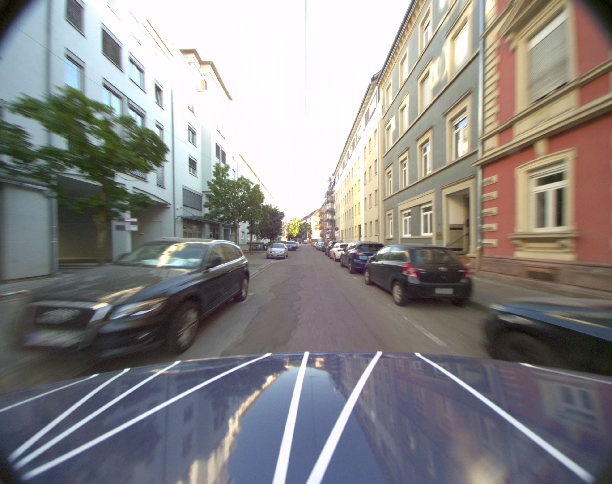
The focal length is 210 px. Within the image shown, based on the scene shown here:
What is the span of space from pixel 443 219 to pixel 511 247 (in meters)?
3.76

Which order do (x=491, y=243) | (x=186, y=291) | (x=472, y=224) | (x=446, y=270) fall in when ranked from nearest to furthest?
(x=186, y=291) → (x=446, y=270) → (x=491, y=243) → (x=472, y=224)

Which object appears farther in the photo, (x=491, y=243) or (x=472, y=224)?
(x=472, y=224)

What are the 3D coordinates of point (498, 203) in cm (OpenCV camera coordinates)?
(630, -134, 707)

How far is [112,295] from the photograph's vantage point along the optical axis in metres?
2.75

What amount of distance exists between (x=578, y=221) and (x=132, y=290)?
9.01 meters

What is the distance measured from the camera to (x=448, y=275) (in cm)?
468

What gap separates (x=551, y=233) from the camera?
570 centimetres

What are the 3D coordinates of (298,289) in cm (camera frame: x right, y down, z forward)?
(-31, 156, 750)

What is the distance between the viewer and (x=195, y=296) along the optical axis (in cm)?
347

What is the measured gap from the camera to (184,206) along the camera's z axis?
718 inches

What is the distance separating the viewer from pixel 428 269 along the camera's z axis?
4772 millimetres

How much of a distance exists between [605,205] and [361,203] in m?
20.4

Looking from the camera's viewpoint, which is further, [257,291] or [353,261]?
[353,261]

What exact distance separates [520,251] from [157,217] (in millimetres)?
20524

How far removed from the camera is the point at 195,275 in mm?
3911

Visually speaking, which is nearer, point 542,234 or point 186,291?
point 186,291

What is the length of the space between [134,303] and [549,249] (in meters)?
8.96

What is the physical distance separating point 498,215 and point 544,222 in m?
1.06

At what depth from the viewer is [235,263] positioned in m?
5.60

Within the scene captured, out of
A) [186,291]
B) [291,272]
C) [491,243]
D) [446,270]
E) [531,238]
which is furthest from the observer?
[291,272]

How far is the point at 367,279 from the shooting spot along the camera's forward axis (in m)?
7.47

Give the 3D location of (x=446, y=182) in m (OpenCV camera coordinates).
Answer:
(6.39, -2.83, 9.86)
